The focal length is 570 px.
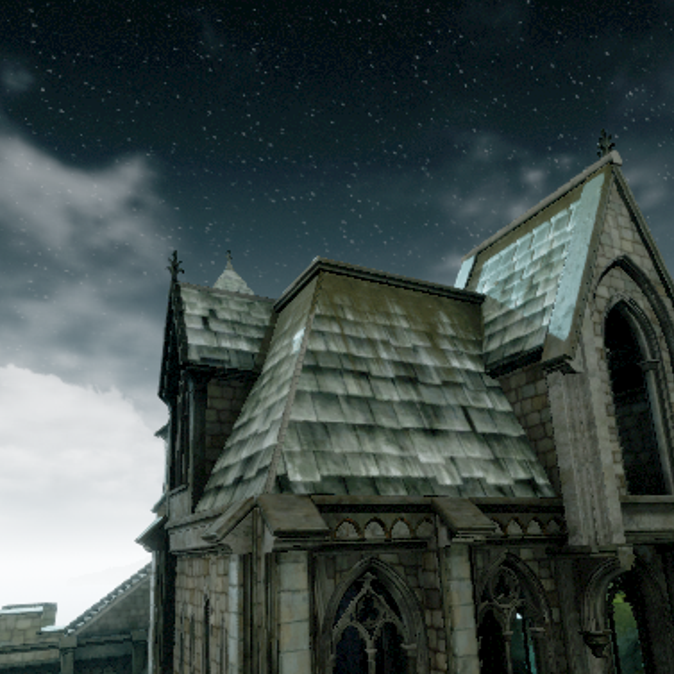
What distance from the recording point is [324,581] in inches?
363

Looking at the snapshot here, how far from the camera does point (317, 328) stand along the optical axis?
41.6 ft

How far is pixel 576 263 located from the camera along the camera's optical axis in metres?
13.6

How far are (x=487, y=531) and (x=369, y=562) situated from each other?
2173mm

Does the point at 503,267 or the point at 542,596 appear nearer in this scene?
the point at 542,596

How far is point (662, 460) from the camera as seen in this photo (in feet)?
43.4

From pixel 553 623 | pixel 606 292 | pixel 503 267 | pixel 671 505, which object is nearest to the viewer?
pixel 553 623

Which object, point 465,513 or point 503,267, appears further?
point 503,267

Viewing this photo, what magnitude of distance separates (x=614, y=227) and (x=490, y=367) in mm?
4474

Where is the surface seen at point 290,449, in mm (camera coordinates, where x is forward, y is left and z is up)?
(9848, 822, -2019)

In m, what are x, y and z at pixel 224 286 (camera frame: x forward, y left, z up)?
(37.78, 7.33, 2.99)

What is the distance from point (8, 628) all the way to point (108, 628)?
3.81 m

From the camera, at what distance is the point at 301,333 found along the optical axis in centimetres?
1269

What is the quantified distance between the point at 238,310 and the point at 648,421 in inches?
439

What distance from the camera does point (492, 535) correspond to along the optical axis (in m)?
10.7

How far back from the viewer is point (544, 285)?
1431cm

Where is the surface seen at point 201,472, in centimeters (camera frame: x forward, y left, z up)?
(1286, 315, -319)

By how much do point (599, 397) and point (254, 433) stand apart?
7305 mm

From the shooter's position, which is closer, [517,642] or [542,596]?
[542,596]

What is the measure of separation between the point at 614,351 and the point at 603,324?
125 inches

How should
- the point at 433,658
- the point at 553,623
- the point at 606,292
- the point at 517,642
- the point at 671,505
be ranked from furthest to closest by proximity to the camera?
the point at 517,642
the point at 606,292
the point at 671,505
the point at 553,623
the point at 433,658

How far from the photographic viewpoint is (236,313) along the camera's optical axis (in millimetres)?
15717

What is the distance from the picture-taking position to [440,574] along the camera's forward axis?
9.79 m
